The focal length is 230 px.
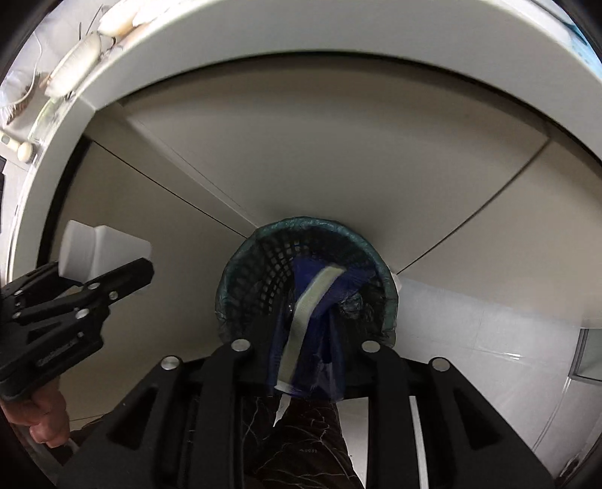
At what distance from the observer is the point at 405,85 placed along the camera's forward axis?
0.093 m

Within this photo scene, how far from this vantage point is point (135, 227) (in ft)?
0.959

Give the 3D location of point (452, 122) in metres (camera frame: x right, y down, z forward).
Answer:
(0.086, -0.073, 0.103)

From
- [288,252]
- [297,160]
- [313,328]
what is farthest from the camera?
[288,252]

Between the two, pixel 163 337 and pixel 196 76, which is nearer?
pixel 196 76

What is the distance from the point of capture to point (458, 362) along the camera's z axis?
657mm

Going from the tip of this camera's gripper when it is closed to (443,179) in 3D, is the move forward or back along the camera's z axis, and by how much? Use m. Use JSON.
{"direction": "forward", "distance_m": 0.032}

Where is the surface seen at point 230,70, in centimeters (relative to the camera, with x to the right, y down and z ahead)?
(-4.9, -11.4, 11.4)

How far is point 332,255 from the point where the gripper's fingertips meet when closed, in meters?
0.336

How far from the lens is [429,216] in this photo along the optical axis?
0.236 meters

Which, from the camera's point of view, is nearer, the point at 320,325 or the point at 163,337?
the point at 320,325

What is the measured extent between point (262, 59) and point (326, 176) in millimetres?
147

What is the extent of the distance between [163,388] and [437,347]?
88.8 centimetres

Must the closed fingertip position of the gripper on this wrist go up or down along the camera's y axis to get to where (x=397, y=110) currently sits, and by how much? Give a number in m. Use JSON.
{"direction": "up", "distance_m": 0.118}

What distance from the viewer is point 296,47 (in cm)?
7.6

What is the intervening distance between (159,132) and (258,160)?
0.143 m

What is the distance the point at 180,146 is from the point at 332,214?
239mm

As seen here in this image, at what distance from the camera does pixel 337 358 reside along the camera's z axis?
0.074m

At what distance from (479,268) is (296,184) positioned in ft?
1.081

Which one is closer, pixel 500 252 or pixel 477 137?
pixel 477 137

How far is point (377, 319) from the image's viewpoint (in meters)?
0.341

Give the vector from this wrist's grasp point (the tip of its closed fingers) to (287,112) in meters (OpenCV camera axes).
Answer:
(-0.015, -0.135, 0.022)

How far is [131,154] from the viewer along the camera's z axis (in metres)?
0.244

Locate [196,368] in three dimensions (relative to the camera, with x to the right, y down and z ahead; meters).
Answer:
(-0.039, 0.043, 0.067)

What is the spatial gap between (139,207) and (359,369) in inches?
14.55

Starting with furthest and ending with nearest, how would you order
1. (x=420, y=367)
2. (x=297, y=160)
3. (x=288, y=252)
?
(x=288, y=252) > (x=297, y=160) > (x=420, y=367)

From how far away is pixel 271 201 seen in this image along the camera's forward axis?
38.2cm
